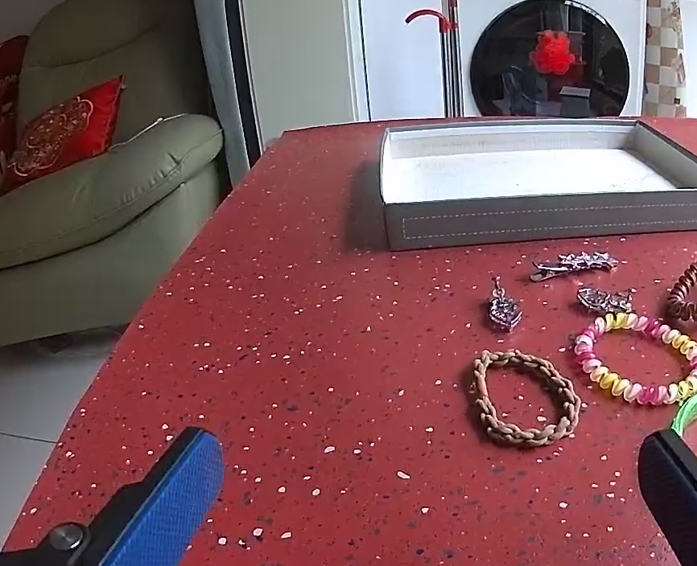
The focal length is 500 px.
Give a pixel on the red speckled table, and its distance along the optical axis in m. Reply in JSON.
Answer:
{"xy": [383, 543], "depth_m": 0.170}

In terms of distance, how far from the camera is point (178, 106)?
137.0 cm

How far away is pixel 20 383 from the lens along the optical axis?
3.918 ft

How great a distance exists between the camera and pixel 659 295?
264 mm

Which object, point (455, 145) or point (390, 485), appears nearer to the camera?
point (390, 485)

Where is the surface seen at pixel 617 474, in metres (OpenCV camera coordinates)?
(0.108, 0.080, 0.171)

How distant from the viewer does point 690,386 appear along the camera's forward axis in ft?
0.628

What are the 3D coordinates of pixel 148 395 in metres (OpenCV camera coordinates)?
(-0.116, 0.063, 0.264)

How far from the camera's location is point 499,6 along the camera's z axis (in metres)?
1.216

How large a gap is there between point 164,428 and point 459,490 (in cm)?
15.4

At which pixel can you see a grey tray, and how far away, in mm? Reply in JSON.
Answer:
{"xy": [559, 219], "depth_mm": 329}

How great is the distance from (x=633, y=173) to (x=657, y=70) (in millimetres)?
1238

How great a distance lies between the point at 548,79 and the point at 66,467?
1.485m

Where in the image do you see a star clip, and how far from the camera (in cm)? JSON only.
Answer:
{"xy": [575, 266], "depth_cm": 29.4}

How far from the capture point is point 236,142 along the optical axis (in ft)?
4.198

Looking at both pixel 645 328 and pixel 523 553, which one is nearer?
pixel 523 553

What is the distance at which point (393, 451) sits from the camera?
0.207 meters

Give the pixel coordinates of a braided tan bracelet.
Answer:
(522,397)

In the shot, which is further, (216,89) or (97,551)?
(216,89)

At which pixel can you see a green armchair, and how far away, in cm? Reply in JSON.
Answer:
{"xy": [76, 197], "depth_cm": 100.2}

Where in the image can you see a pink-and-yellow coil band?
(640, 358)

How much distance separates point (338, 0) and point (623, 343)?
3.527 ft

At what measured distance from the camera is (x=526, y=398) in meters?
0.218
